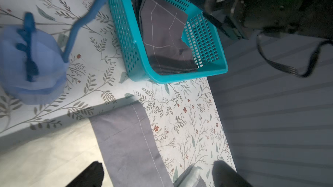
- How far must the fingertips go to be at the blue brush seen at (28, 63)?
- 13.3 centimetres
